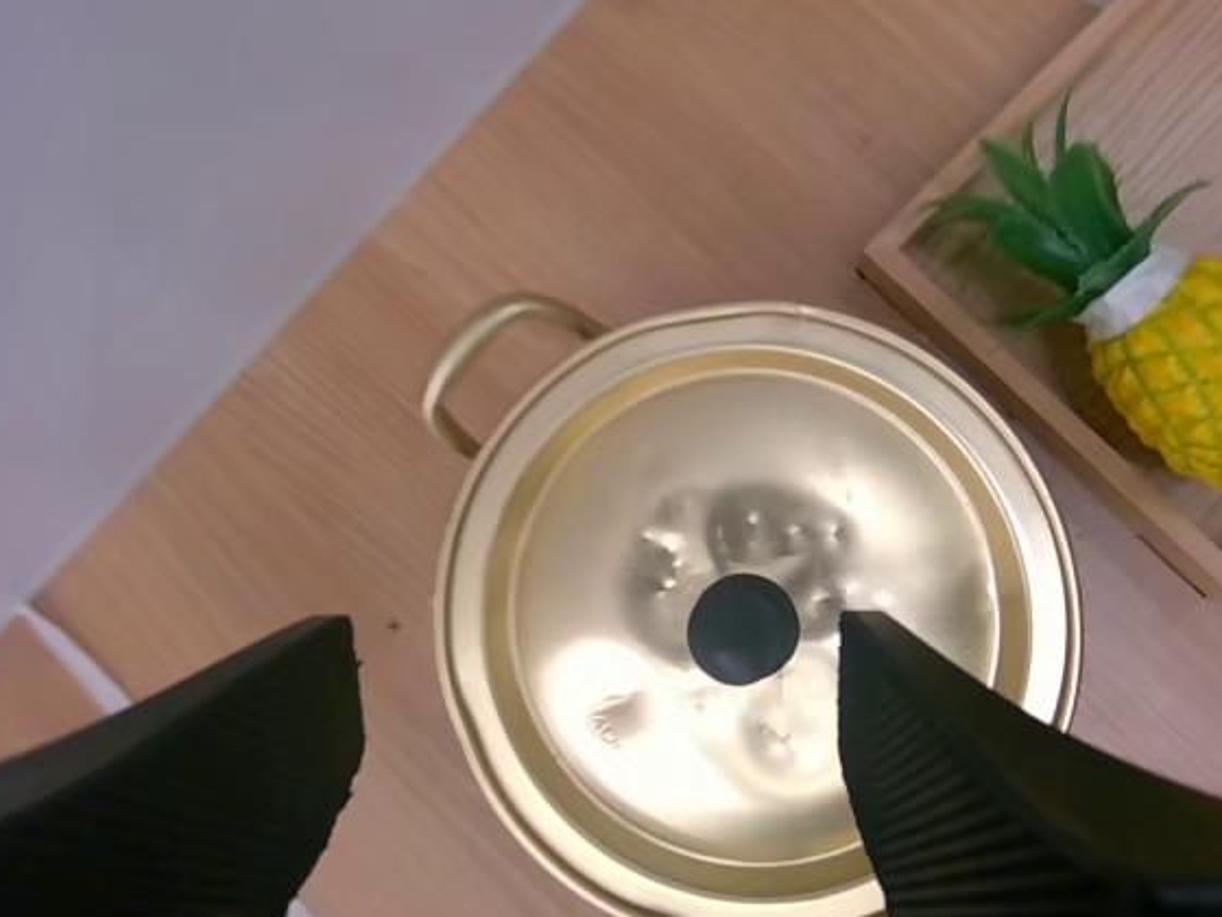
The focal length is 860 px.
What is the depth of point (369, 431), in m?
0.278
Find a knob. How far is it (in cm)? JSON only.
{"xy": [743, 625], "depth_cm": 17.5}
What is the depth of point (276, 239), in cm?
28.1
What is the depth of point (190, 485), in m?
0.283
